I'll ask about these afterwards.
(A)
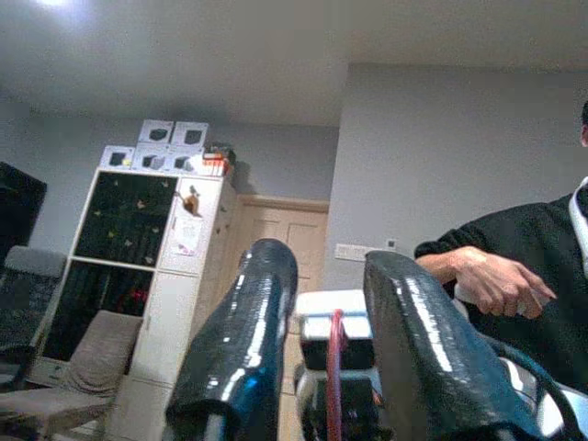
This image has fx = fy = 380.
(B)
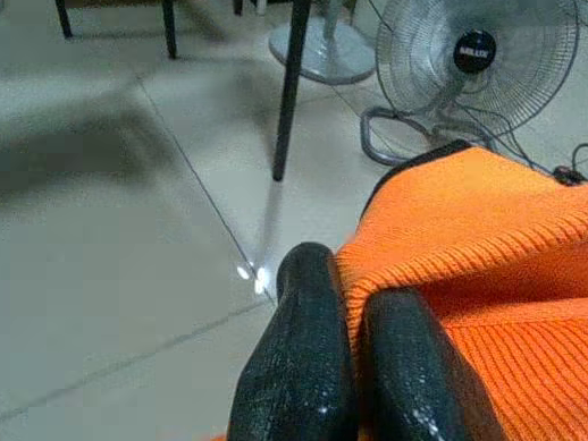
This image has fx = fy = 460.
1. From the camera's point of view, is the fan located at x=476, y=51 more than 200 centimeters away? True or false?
false
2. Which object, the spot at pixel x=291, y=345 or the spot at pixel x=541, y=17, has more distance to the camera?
spot at pixel x=541, y=17
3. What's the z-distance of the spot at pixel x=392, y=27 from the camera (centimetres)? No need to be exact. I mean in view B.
107
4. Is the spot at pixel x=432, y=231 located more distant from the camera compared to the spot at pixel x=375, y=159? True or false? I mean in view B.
false
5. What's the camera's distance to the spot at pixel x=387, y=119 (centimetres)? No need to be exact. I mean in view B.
132
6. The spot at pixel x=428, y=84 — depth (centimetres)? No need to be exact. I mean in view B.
112
